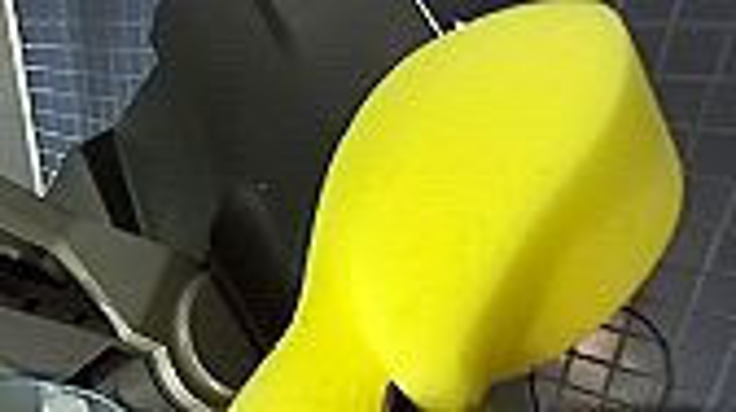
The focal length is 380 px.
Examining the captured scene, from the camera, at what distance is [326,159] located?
0.29m

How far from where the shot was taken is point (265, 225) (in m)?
0.32

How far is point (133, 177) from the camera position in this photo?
495mm

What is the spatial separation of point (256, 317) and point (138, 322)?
0.08 m

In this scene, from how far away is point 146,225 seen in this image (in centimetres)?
48.7

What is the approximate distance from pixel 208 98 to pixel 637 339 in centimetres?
53.5

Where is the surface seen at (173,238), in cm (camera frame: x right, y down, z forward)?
(-22.5, 3.6, 46.6)

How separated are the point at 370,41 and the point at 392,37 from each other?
17mm

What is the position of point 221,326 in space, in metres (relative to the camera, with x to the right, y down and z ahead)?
(-0.100, 0.086, 0.280)

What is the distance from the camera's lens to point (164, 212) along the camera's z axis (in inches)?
18.49

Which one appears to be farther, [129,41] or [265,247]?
[129,41]

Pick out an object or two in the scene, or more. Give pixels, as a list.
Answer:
- round floor drain (619,365)
- bright yellow sponge (492,208)

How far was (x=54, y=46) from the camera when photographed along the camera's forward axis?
860 millimetres

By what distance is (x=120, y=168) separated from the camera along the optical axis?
49.4 centimetres

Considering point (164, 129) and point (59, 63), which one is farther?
point (59, 63)

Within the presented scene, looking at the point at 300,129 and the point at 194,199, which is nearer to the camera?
the point at 300,129

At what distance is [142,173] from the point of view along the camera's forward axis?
0.49 metres

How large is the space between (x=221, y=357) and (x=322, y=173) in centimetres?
15.2
